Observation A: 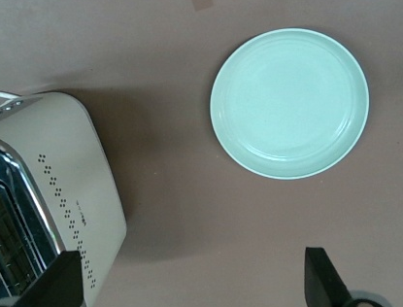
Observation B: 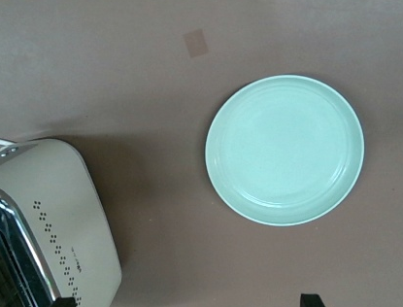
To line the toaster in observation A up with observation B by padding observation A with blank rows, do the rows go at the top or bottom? top
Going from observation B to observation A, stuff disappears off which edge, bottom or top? top
